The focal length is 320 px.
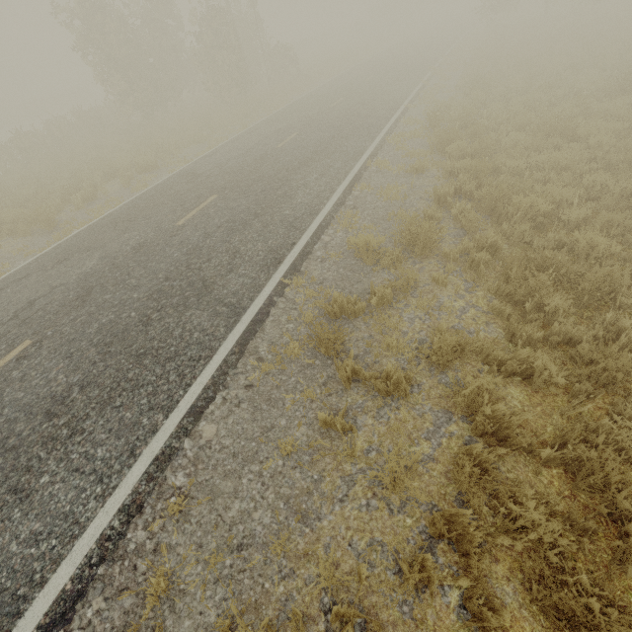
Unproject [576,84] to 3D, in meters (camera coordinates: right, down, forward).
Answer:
(9.65, -8.59, 11.72)

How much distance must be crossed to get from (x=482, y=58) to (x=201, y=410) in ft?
78.1

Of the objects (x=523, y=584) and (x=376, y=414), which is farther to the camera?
(x=376, y=414)

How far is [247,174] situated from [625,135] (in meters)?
10.6

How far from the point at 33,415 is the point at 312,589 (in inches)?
170

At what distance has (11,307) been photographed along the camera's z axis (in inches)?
258

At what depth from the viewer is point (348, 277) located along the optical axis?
19.4 feet

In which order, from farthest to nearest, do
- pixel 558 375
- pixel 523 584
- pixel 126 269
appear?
pixel 126 269, pixel 558 375, pixel 523 584

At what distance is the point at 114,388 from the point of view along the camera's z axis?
4.53m

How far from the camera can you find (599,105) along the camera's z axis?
981 cm

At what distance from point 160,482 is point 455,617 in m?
3.15

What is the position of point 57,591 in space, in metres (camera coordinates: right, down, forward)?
(-2.40, 2.55, 2.93)

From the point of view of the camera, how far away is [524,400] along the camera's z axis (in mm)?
3838

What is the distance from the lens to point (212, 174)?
1083cm

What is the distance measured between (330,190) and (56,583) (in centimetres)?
858

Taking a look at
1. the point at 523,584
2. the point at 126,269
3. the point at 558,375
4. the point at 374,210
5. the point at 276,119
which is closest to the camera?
the point at 523,584

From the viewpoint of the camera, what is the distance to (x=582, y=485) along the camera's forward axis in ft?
9.93

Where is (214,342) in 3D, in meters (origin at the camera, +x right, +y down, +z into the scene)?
(-1.59, 0.41, 4.97)

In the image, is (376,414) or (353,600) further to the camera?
(376,414)

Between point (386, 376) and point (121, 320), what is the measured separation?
467 centimetres

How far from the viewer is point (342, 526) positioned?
10.1ft

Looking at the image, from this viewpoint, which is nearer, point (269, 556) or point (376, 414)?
point (269, 556)

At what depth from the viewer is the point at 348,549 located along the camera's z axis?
9.64 feet
